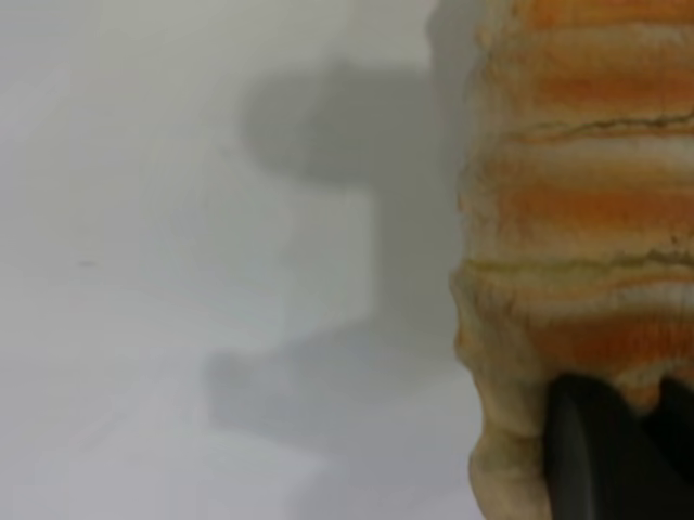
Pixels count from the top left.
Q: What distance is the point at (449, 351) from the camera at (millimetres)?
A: Approximately 194 millimetres
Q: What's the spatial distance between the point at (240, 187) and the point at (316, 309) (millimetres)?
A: Approximately 41 millimetres
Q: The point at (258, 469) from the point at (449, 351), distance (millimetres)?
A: Approximately 69 millimetres
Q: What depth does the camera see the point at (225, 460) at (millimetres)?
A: Approximately 204 millimetres
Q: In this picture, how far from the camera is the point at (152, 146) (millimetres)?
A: Approximately 185 millimetres
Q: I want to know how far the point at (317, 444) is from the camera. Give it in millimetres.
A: Approximately 202 millimetres
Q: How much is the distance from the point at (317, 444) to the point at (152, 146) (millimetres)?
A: Approximately 100 millimetres
